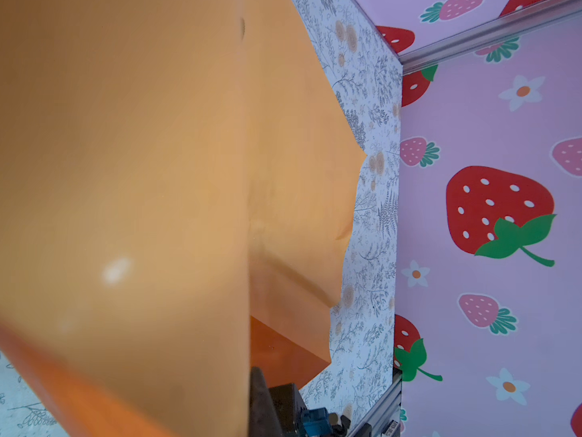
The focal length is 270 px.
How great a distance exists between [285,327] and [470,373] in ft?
1.743

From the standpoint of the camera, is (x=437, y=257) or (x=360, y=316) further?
(x=437, y=257)

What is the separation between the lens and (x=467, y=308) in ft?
2.134

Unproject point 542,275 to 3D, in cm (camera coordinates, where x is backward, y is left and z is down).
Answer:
(-59.0, -46.8, 10.2)

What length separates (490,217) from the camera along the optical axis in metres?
0.634

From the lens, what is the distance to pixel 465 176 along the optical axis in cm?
65.8

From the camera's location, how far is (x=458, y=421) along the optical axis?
2.144 feet

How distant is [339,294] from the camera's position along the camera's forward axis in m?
0.439

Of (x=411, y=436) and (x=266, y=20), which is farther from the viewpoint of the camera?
(x=411, y=436)

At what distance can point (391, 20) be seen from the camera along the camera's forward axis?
58.3 centimetres

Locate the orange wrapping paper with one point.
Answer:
[82,162]

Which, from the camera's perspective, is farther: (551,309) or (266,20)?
(551,309)

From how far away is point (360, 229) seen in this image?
20.45 inches

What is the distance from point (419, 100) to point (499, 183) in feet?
0.800

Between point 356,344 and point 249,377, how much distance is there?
0.480 m

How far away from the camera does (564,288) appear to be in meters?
0.574

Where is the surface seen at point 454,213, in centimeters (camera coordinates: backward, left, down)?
(-66.6, -35.5, -0.9)

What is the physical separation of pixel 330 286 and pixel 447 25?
570mm
